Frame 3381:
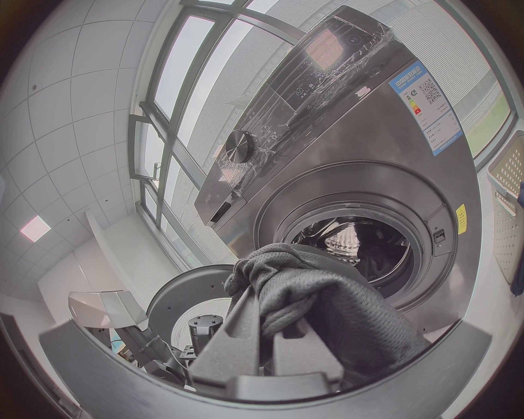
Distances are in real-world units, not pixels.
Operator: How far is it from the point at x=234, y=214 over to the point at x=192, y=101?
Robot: 150.2 cm
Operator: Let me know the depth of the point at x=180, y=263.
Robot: 312.4 cm
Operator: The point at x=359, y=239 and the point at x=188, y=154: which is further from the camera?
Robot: the point at x=188, y=154
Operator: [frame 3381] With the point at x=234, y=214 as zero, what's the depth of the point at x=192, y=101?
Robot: 78.8 cm
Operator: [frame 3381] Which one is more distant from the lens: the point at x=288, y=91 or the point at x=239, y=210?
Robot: the point at x=239, y=210
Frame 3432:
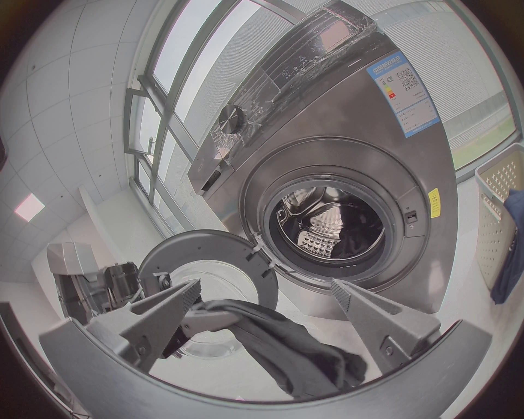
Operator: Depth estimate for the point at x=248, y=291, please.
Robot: 38.3 cm
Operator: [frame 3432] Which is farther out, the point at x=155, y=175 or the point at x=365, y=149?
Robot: the point at x=155, y=175
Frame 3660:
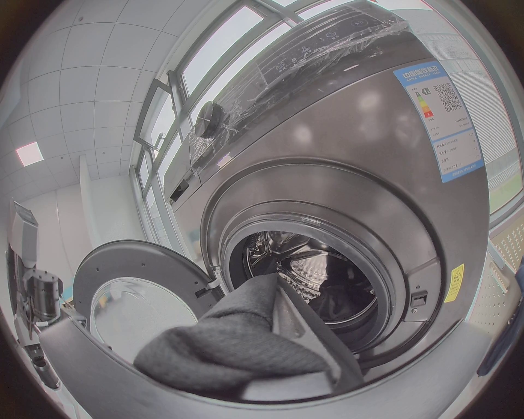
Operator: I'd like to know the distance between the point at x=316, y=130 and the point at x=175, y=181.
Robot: 30.8 cm
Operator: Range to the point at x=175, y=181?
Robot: 29.6 cm
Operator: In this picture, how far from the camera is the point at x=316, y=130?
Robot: 12.3 cm
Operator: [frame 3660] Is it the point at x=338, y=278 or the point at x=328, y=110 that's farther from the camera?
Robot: the point at x=338, y=278
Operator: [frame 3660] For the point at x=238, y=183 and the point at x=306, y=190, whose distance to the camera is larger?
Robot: the point at x=238, y=183
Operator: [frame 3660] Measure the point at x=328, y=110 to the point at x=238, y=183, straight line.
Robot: 14.5 cm
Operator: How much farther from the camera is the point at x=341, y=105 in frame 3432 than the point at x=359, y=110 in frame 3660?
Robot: 6.0 cm
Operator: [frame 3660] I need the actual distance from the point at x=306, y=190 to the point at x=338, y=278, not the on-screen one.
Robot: 46.1 cm
